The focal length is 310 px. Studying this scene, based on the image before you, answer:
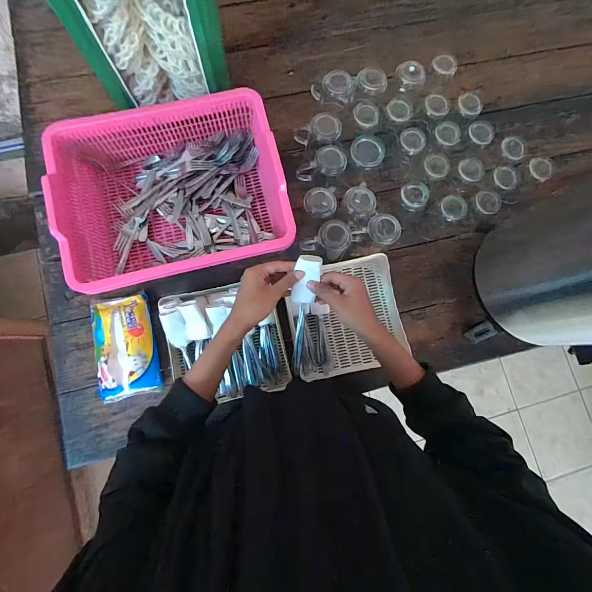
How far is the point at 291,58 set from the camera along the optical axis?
0.738m

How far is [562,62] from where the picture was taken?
0.739 metres

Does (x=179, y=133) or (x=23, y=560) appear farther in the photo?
(x=23, y=560)

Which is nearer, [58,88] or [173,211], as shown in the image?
[173,211]

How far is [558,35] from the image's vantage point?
0.734 m

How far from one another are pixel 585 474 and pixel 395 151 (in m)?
1.557

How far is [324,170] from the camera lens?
615 millimetres

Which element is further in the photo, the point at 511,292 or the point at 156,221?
the point at 156,221

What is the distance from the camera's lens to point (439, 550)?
37.0cm

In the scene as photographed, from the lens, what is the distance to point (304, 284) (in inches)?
18.44

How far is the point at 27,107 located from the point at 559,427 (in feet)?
6.784

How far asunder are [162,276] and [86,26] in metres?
0.382

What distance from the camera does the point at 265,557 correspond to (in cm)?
40.2

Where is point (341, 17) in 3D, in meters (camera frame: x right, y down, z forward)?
(0.112, -0.677, 0.763)

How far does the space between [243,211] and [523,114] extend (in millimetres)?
697

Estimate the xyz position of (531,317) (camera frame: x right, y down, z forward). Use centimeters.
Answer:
(36.9, 3.4, 49.3)

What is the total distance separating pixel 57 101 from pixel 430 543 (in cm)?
105.0

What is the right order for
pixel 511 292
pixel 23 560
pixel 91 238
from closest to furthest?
1. pixel 511 292
2. pixel 91 238
3. pixel 23 560

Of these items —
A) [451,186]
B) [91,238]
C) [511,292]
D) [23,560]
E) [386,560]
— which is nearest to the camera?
[386,560]

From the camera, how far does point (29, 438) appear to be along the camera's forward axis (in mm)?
906

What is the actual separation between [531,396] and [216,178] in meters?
1.508

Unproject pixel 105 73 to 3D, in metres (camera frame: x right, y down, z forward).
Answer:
(-0.328, -0.383, 0.542)

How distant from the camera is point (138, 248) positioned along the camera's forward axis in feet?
2.027
